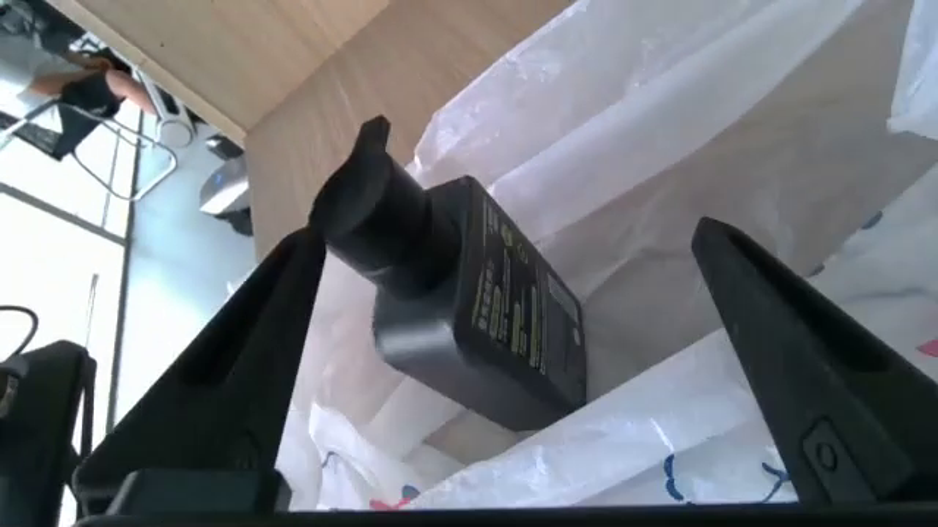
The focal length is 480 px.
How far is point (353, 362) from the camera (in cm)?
24.5
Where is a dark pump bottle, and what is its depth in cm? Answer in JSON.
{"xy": [477, 328], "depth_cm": 12.9}
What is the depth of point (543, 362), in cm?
15.6
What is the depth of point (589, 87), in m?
0.218
